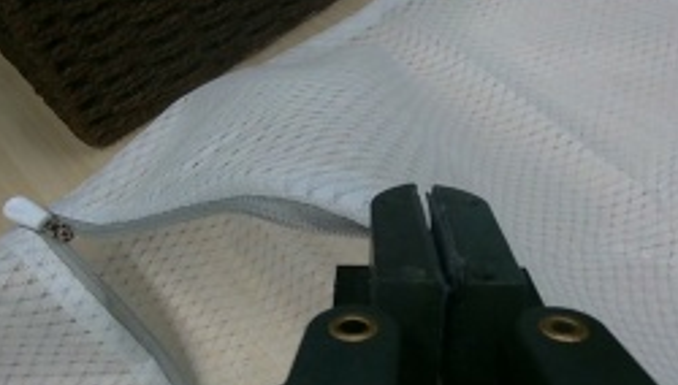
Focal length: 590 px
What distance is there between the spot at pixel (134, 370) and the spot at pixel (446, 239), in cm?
Around 17.8 centimetres.
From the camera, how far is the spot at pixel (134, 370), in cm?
Close to 22.8 centimetres.
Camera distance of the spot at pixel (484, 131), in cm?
Approximately 29.5 centimetres.
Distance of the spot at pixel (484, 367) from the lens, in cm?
7.8 centimetres from the camera.
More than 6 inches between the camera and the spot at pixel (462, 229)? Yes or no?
No.
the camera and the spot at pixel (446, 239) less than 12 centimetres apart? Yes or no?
Yes.
